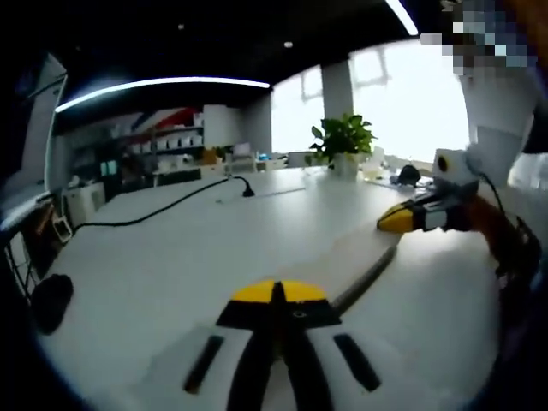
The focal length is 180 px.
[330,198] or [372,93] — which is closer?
[330,198]

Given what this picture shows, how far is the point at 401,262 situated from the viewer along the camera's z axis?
0.579 ft

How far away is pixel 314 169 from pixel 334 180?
0.53 m

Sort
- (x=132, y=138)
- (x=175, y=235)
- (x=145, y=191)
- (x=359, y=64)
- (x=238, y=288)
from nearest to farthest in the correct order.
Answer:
(x=238, y=288), (x=175, y=235), (x=145, y=191), (x=359, y=64), (x=132, y=138)

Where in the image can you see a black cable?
[163, 210]

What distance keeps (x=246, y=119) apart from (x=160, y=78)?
3265 millimetres

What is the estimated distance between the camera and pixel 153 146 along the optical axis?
370.3cm

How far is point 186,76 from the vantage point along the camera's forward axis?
8.365 ft

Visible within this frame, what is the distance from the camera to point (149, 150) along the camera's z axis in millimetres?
3637

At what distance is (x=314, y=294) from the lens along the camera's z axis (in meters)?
0.09

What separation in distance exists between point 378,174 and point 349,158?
0.18m

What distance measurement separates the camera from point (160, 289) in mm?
141

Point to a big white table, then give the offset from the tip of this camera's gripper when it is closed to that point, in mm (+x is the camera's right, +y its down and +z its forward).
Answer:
(197, 248), offset (-114, 14, 107)

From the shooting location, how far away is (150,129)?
358.4 centimetres

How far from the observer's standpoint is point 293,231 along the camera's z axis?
28.6 centimetres

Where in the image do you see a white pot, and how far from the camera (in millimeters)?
[345,166], 874 millimeters

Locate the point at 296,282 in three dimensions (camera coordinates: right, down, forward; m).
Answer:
(0.011, 0.052, 0.109)

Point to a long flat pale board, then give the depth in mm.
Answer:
(364, 257), 155 mm

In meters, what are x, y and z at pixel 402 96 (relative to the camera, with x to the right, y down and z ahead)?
(1.703, -1.485, 1.713)

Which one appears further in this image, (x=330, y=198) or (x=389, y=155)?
(x=389, y=155)

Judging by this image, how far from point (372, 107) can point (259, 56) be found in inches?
96.39
